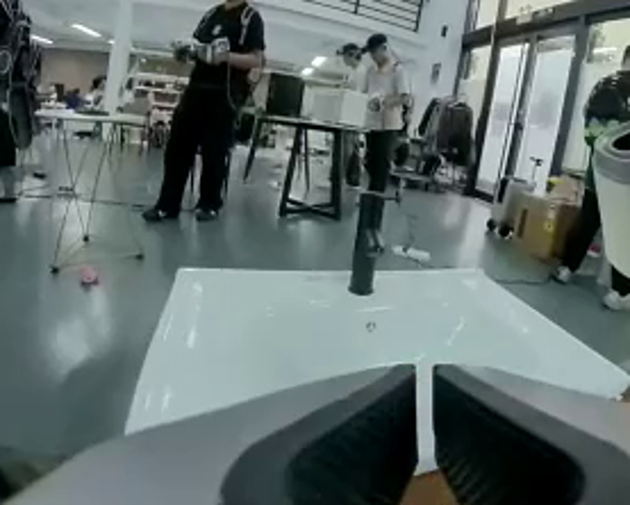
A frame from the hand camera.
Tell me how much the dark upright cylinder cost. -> Can't tell from the photo.
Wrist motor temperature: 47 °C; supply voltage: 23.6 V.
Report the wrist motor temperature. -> The wrist motor temperature is 47 °C.
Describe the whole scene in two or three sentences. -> A gripper's two jaws point toward a glossy white surface with a dark upright cylinder near its far edge. Beyond it is a large indoor space with a grey floor, several tables and a few people standing around. Tall glass doors are on the right.
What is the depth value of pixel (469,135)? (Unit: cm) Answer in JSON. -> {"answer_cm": 428}
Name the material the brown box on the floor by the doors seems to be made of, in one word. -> Cardboard
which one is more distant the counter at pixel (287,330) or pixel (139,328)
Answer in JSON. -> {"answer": "pixel (139,328)"}
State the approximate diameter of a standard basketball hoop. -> About 46 cm (18 inches).
